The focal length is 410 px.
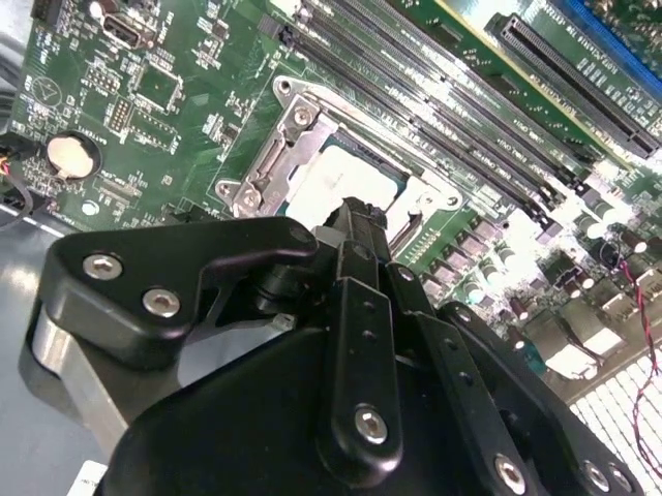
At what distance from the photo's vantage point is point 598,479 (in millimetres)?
76

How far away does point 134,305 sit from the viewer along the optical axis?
2.60 inches

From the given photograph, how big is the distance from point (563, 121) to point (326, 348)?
13.1cm

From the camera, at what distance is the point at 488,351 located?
105 millimetres

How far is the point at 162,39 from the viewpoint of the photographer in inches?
6.46

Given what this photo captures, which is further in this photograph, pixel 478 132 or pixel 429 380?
pixel 478 132

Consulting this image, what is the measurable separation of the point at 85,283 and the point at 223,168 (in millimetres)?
134

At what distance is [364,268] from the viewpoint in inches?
4.53

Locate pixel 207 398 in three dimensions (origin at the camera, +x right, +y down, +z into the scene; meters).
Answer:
(-0.018, 0.023, 0.062)

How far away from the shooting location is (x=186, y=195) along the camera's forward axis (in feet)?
0.66

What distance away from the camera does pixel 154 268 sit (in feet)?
0.25

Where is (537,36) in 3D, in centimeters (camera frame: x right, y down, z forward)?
(7.9, -7.9, 15.3)

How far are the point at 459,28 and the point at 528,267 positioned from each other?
133mm

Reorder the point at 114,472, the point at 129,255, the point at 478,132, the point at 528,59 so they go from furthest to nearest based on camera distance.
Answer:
1. the point at 478,132
2. the point at 528,59
3. the point at 129,255
4. the point at 114,472

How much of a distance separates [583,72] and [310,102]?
0.372 ft

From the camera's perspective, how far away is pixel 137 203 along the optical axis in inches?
7.94

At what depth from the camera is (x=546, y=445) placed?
0.09 metres

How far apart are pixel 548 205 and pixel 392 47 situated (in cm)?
9.9

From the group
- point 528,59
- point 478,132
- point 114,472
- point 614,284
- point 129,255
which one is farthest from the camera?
point 614,284

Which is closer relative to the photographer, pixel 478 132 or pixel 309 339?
pixel 309 339

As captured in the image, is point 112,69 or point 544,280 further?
point 544,280

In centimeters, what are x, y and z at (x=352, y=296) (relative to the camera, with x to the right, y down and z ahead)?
(0.5, 1.1, 9.3)
